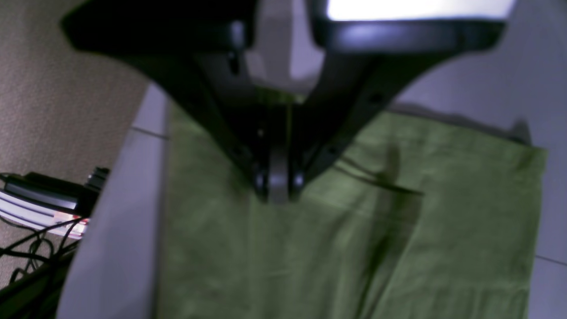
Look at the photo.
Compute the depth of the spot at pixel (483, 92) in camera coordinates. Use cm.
16.3 centimeters or so.
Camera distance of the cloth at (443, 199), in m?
Close to 0.142 meters.
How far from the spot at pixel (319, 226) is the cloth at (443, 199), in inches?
The distance is about 3.2 inches.
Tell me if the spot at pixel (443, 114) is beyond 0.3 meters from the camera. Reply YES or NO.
NO
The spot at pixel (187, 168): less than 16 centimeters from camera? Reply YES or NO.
YES
